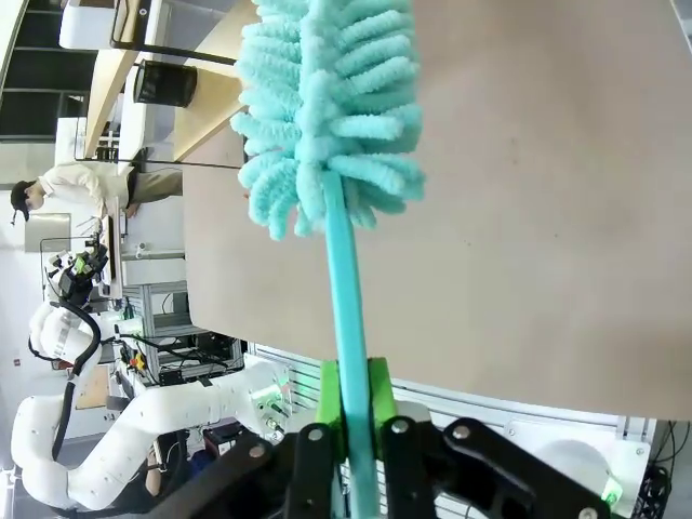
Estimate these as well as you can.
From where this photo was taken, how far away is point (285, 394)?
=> Looks like 0.950 m.
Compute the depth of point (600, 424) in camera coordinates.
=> 0.429 m, roughly.
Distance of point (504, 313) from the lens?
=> Somewhere near 0.410 m.
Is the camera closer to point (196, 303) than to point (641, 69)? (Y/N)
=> N
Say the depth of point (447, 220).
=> Approximately 0.472 m.
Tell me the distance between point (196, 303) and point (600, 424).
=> Best guess: 1.009 m.
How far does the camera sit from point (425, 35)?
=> The depth is 0.462 m.
